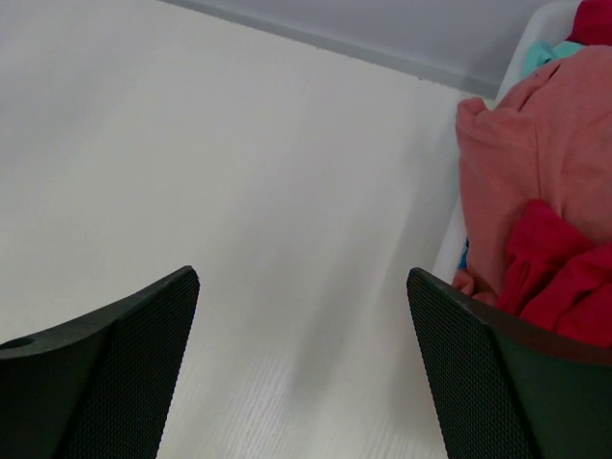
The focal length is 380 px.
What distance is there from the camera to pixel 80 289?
0.37 m

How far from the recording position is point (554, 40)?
0.33 meters

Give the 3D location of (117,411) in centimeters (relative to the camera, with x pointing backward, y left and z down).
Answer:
(-8.8, 4.4, 4.3)

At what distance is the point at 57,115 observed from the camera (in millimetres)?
449

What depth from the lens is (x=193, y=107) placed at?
43.8 centimetres

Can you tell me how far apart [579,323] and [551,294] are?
1.8 cm

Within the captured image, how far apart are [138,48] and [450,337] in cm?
52.5

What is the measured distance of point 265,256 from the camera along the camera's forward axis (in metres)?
0.36

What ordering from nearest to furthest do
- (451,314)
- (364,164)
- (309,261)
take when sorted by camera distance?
(451,314), (309,261), (364,164)

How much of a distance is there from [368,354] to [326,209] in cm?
14.2

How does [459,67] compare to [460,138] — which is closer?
[460,138]

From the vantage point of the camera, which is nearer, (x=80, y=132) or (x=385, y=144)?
(x=385, y=144)

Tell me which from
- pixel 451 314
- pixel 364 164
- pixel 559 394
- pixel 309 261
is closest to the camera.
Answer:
pixel 559 394

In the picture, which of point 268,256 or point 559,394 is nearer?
point 559,394

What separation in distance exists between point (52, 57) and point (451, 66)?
1.651 ft

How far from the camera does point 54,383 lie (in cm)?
6.7

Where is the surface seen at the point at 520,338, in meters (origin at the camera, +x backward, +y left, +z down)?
(-0.080, -0.046, 0.023)

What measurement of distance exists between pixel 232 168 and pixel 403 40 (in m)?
0.25

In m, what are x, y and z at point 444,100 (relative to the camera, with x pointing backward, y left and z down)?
(-0.418, -0.154, -0.143)

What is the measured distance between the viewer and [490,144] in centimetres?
23.1

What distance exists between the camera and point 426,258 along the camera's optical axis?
352 mm

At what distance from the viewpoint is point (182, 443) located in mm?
310

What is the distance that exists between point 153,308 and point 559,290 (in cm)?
18.3
